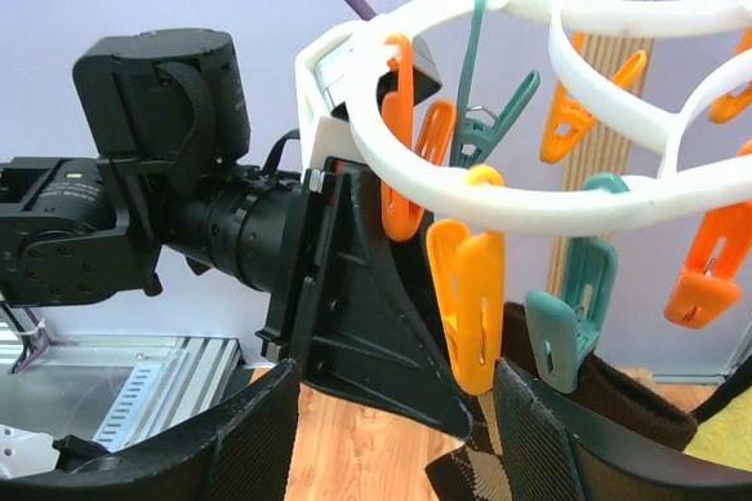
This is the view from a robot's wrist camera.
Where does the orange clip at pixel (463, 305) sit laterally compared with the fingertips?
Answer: 0.8in to the right, more or less.
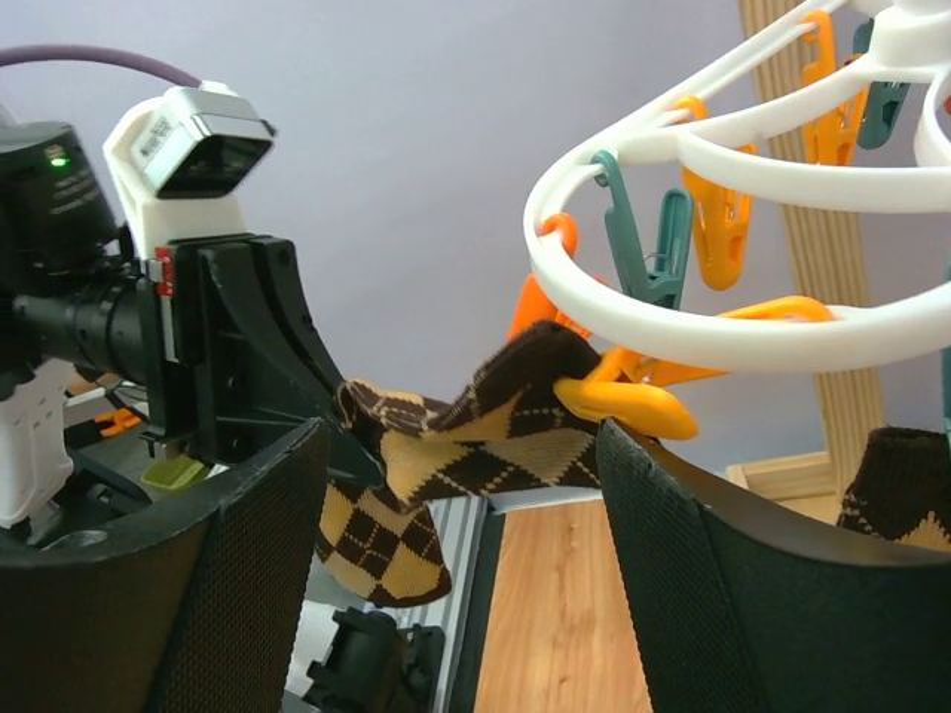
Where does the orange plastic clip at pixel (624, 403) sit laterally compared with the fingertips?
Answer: 1.7in to the right, more or less.
